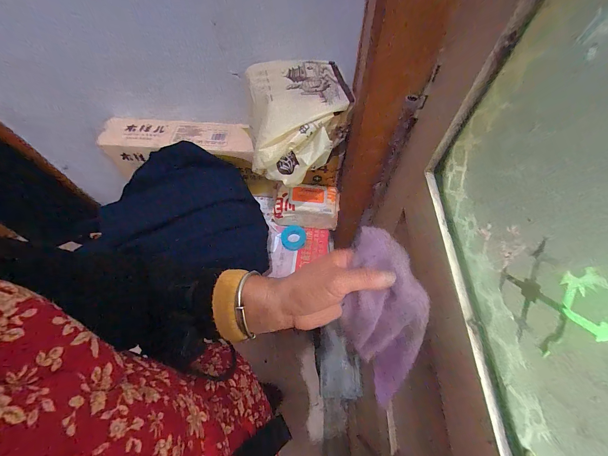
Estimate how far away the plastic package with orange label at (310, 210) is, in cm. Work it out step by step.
Edge pixels: (274, 203), (338, 209)
Real span ≈ 17.0 cm
Span in pixels = √((338 − 274)² + (209 − 203)²) = 64 px
Focal length ≈ 260 px
Depth = focal length × real span / span in pixels = 260 × 17.0 / 64 = 69.1 cm
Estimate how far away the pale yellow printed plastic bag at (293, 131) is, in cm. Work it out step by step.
Edge pixels: (294, 60), (294, 186)
Real span ≈ 24.7 cm
Span in pixels = 186 − 60 = 126 px
Depth = focal length × real span / span in pixels = 260 × 24.7 / 126 = 51.0 cm
